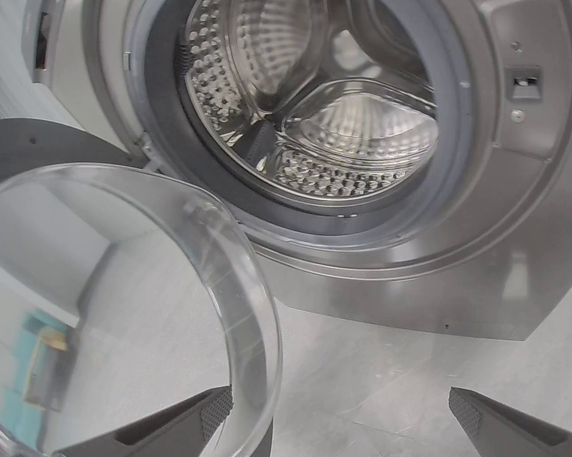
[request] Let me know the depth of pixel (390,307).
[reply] about 0.362 m
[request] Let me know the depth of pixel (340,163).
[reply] about 0.481 m
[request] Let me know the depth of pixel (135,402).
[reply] about 0.809 m
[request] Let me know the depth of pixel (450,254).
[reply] about 0.203 m
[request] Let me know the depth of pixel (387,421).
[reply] about 0.329 m
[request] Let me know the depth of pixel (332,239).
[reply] about 0.288 m
